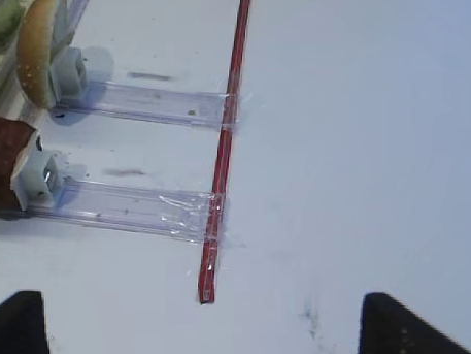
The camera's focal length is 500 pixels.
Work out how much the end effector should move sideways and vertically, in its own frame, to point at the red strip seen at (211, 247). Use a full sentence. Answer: The sideways and vertical offset from the gripper's axis to the red strip seen at (211, 247) is 0.3 inches right and 3.7 inches down.
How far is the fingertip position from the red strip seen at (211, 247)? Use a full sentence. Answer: The distance from the fingertips to the red strip seen at (211, 247) is 9.4 inches.
